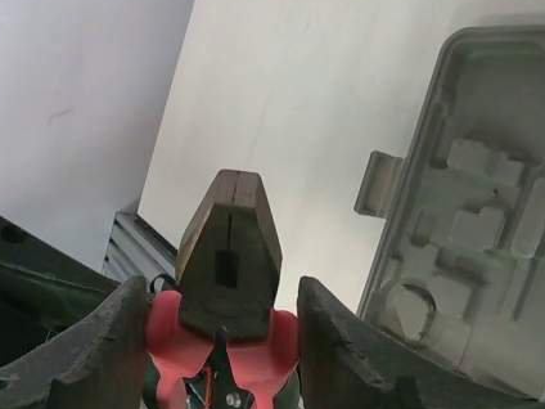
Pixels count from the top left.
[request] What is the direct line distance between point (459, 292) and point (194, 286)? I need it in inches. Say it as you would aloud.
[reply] eight inches
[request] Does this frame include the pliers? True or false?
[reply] true
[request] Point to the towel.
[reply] not in this picture
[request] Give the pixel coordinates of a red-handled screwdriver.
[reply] not visible
